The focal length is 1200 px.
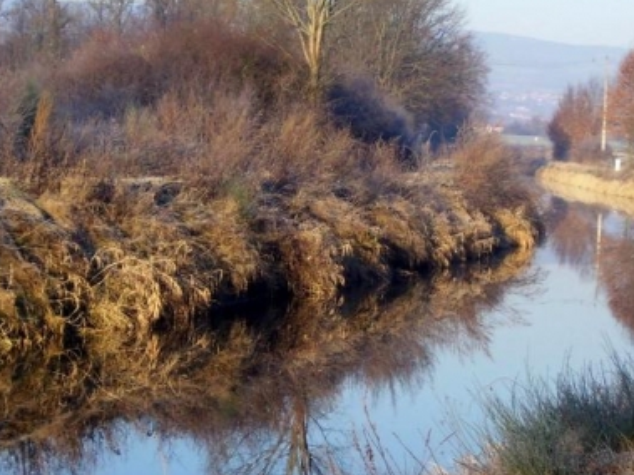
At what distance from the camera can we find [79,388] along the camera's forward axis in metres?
12.8

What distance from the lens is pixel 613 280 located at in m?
23.7

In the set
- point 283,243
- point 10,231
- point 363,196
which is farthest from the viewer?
point 363,196

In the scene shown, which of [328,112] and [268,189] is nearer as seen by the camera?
[268,189]

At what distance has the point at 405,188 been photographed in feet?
86.1

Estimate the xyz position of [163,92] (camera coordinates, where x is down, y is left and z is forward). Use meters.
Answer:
(-3.10, 3.30, 25.84)

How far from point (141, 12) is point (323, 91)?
17.6m

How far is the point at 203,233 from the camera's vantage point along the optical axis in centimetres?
1831

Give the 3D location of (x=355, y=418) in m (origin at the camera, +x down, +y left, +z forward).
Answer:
(1.65, -0.35, 10.87)

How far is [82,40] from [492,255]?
16.5 m

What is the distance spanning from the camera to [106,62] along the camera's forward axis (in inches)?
1071

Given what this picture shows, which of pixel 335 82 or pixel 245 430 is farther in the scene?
pixel 335 82

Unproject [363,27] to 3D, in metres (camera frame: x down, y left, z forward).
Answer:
(-7.23, -1.62, 41.40)

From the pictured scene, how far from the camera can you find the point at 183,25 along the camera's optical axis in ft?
96.5

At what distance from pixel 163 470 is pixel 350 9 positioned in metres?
25.2

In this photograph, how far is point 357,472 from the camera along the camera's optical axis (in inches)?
334

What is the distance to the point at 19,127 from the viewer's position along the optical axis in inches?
726

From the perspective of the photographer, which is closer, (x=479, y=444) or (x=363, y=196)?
(x=479, y=444)

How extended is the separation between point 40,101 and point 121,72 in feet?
26.0

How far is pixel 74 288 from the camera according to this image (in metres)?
15.6

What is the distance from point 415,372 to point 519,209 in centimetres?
1930

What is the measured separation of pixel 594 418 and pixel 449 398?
12.4 ft

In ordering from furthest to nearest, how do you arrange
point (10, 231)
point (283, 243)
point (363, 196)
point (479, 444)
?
point (363, 196) → point (283, 243) → point (10, 231) → point (479, 444)
